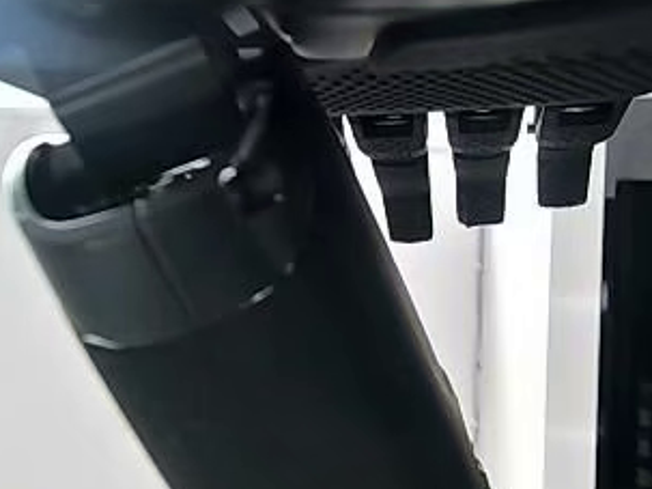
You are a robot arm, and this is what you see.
nearer of the spot at pixel 575,328 and the spot at pixel 356,477: spot at pixel 356,477
the spot at pixel 218,442 ↔ the spot at pixel 168,440 distance (metres): 0.005
the spot at pixel 392,212/the spot at pixel 556,470 closer to camera: spot at pixel 392,212
lens-to-spot at pixel 218,442 distance (metres): 0.069
the spot at pixel 291,378 observed depth (metres): 0.066
camera-to-spot at pixel 168,440 distance (metres): 0.070
